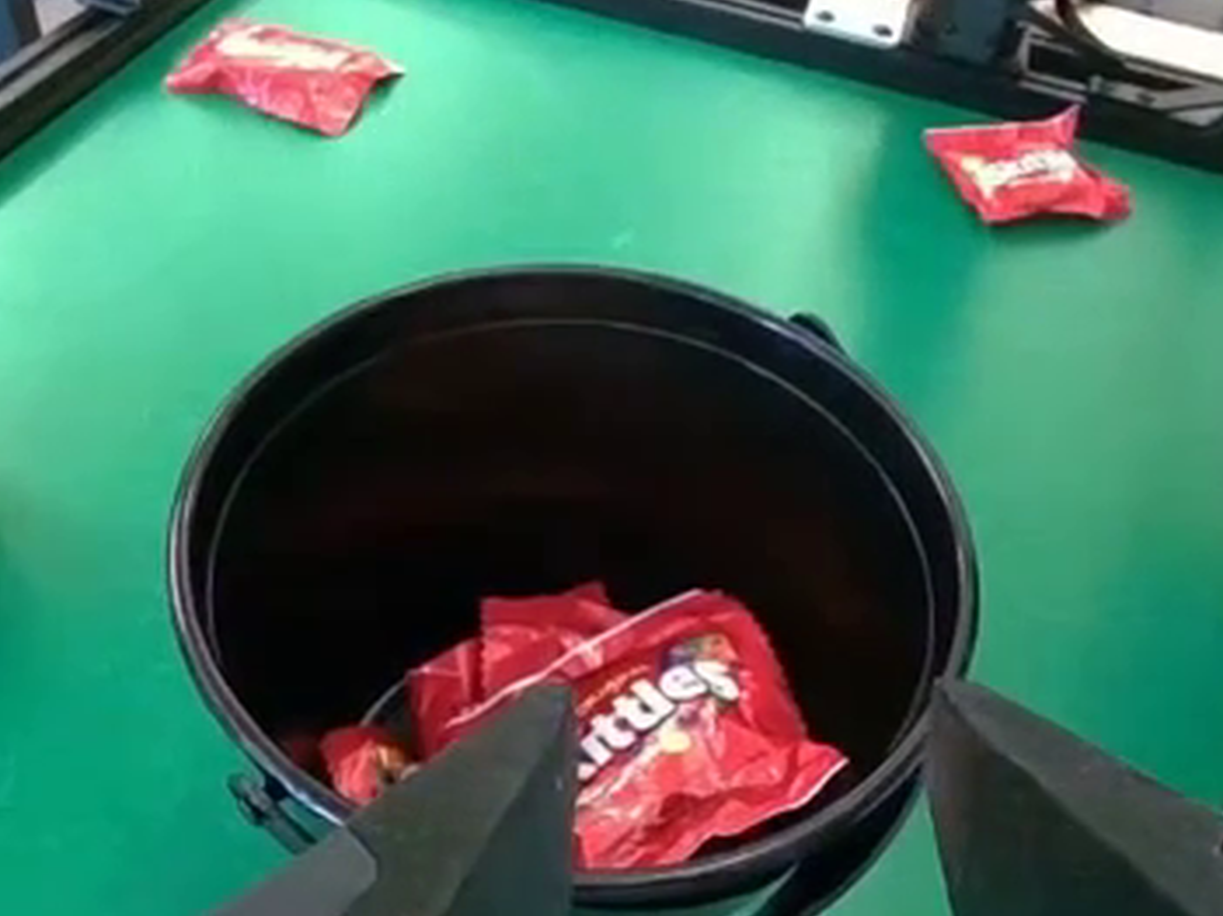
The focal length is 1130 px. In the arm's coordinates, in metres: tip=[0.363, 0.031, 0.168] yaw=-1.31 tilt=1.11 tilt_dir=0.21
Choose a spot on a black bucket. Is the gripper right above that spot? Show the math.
Black bucket: pixel (569, 569)
Spot straight below the gripper: below the image
Gap right in the image ≈ -0.021 m
Gap up in the image ≈ 0.136 m
Image right, in the arm's axes = (cos(yaw), sin(yaw)) = (cos(-1.31), sin(-1.31)) = (0.258, -0.966)
Image up, in the arm's axes = (-sin(yaw), cos(yaw)) = (0.966, 0.258)
Move = gap right × image right + gap up × image up = -0.021 × (0.258, -0.966) + 0.136 × (0.966, 0.258) = (0.126, 0.055) m
New position = tip + move = (0.363, 0.031) + (0.126, 0.055) = (0.489, 0.086) m
Distance to move = √(0.126² + 0.055²) = 0.137 m
Lined up (within 0.02 m)? 0.137 ≥ 0.02, so no
